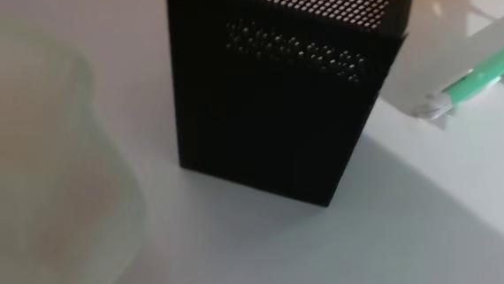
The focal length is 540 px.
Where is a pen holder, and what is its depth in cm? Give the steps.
Position in the image: (292, 65)
Edges: (172, 70), (389, 70)
Size in the image = 389 − 172 = 217 px
Real size ≈ 7.5 cm
Distance from the camera = focal length × real size / size in the image = 540 × 7.5 / 217 = 18.7 cm
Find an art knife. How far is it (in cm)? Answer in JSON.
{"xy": [503, 65], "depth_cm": 28.4}
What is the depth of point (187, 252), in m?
0.23
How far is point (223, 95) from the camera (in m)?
0.19
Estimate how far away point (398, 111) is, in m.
0.28
